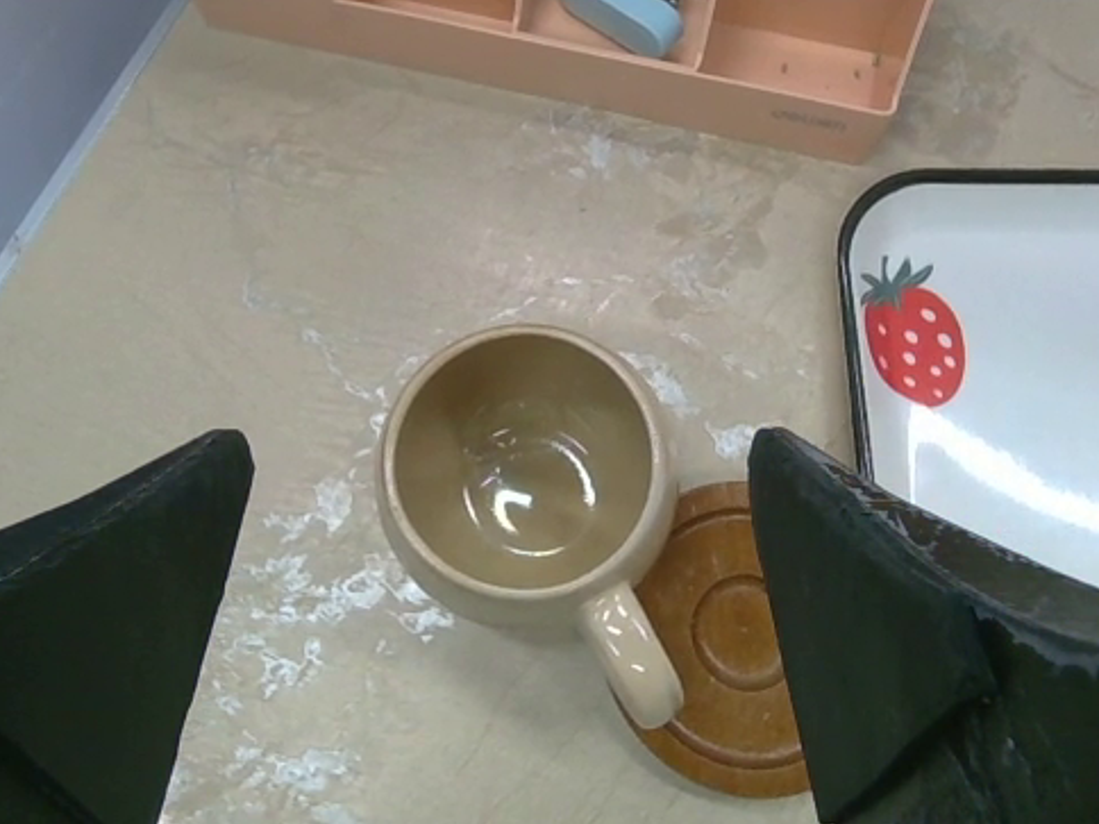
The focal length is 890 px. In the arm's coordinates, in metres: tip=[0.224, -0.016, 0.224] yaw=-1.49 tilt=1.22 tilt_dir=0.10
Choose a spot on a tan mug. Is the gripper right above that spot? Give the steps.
Tan mug: at (525, 486)
Going straight down, the gripper lands at: (537, 566)
Offset right in the image ≈ -0.006 m
Offset up in the image ≈ 0.031 m
Image right, in the arm's axes = (cos(yaw), sin(yaw)) = (cos(-1.49), sin(-1.49)) = (0.081, -0.997)
Image up, in the arm's axes = (-sin(yaw), cos(yaw)) = (0.997, 0.081)
Move = offset right × image right + offset up × image up = -0.006 × (0.081, -0.997) + 0.031 × (0.997, 0.081) = (0.030, 0.008) m
Goal = tip + move = (0.224, -0.016) + (0.030, 0.008) = (0.254, -0.008) m
Distance to move = √(0.030² + 0.008²) = 0.031 m
Lined up (within 0.02 m)? 0.031 ≥ 0.02, so no
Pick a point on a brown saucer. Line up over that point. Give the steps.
Brown saucer: at (732, 741)
Going straight down, the gripper lands at: (537, 566)
Offset right in the image ≈ 0.068 m
Offset up in the image ≈ -0.059 m
Image right, in the arm's axes = (cos(yaw), sin(yaw)) = (cos(-1.49), sin(-1.49)) = (0.081, -0.997)
Image up, in the arm's axes = (-sin(yaw), cos(yaw)) = (0.997, 0.081)
Move = offset right × image right + offset up × image up = 0.068 × (0.081, -0.997) + (-0.059) × (0.997, 0.081) = (-0.053, -0.073) m
Goal = tip + move = (0.224, -0.016) + (-0.053, -0.073) = (0.171, -0.089) m
Distance to move = √((-0.053)² + (-0.073)²) = 0.090 m
Lined up to begin with (within 0.02 m)? 0.090 ≥ 0.02, so no
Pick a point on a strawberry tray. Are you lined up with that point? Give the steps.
Strawberry tray: at (1050, 328)
Going straight down, the gripper lands at: (537, 566)
Offset right in the image ≈ 0.212 m
Offset up in the image ≈ 0.095 m
Image right, in the arm's axes = (cos(yaw), sin(yaw)) = (cos(-1.49), sin(-1.49)) = (0.081, -0.997)
Image up, in the arm's axes = (-sin(yaw), cos(yaw)) = (0.997, 0.081)
Move = offset right × image right + offset up × image up = 0.212 × (0.081, -0.997) + 0.095 × (0.997, 0.081) = (0.112, -0.204) m
Goal = tip + move = (0.224, -0.016) + (0.112, -0.204) = (0.336, -0.220) m
Distance to move = √(0.112² + (-0.204)²) = 0.233 m
Lined up (within 0.02 m)? 0.233 ≥ 0.02, so no
